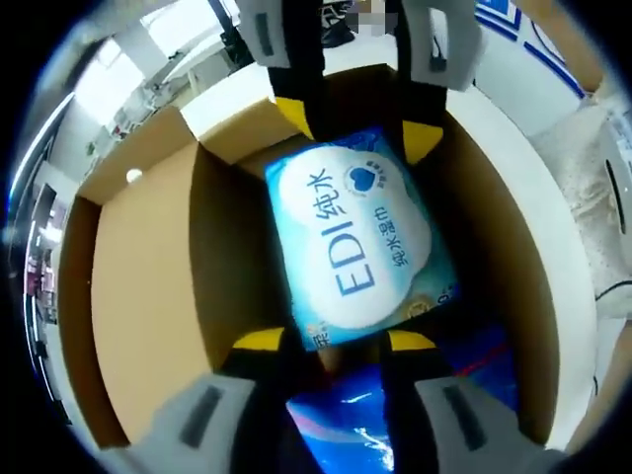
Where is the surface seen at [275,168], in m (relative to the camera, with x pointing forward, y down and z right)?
(0.140, -0.051, -0.040)

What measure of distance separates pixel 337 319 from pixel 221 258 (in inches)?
2.96

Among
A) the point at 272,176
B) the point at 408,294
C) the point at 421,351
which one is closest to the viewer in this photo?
the point at 421,351

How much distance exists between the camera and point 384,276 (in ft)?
0.321

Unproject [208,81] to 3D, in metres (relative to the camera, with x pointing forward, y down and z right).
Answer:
(1.185, -1.402, -1.084)

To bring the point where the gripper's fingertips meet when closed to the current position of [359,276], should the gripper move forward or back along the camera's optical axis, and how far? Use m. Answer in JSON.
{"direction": "back", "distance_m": 0.024}

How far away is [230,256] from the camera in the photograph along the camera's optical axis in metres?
0.120

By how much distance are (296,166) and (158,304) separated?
11.8 centimetres

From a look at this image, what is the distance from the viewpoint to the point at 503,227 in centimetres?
7.5

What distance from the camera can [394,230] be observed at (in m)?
0.103

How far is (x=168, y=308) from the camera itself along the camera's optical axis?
7.8 cm

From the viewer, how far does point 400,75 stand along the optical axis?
6.6 centimetres

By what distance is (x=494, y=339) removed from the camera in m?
0.080

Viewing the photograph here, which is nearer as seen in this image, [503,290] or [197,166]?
[503,290]

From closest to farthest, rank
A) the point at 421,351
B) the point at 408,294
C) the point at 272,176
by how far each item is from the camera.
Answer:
1. the point at 421,351
2. the point at 408,294
3. the point at 272,176

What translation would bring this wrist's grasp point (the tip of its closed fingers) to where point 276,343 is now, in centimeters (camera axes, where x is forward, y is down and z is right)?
(-3.7, -0.1, -2.3)

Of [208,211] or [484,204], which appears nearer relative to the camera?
[484,204]

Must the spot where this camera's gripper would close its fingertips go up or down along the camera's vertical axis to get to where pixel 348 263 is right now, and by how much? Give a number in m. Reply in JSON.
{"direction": "up", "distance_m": 0.039}

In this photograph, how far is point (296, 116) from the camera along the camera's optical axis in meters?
0.108

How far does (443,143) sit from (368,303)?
0.329 feet

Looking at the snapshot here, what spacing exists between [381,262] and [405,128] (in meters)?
0.068

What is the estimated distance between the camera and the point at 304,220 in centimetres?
11.5

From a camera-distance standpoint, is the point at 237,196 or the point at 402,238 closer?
the point at 402,238

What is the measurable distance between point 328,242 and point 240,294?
2.48 inches

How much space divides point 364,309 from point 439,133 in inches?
3.65

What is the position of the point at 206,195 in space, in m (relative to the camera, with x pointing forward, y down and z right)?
(0.116, -0.029, -0.081)

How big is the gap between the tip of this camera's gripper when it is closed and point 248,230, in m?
0.088
